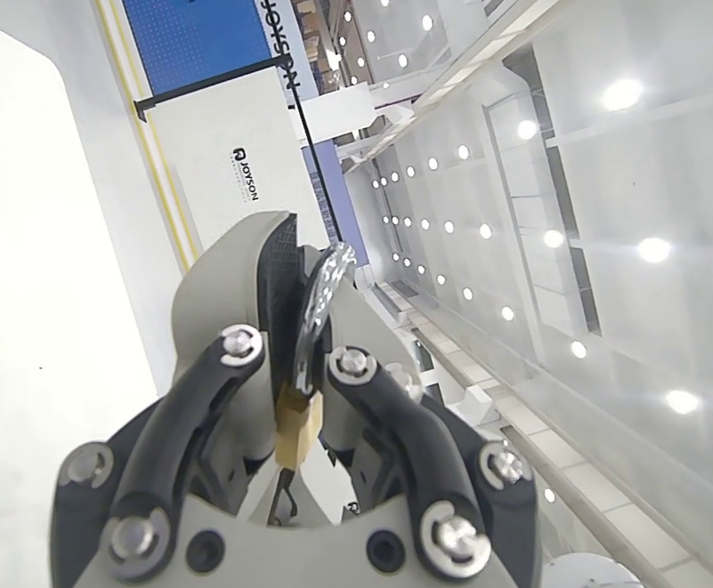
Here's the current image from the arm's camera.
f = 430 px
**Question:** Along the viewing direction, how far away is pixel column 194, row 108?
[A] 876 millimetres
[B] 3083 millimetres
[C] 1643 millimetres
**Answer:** [B]

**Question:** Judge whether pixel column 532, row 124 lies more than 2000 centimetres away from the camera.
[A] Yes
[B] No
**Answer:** [B]

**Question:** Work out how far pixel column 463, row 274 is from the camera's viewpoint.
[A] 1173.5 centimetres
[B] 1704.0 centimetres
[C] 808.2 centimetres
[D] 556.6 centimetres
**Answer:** [A]

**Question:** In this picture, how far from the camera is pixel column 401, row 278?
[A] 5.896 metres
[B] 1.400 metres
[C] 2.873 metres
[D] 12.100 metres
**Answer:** [D]

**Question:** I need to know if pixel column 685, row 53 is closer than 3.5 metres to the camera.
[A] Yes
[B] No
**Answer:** [B]

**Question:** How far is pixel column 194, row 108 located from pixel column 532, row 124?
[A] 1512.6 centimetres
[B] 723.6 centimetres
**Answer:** [B]

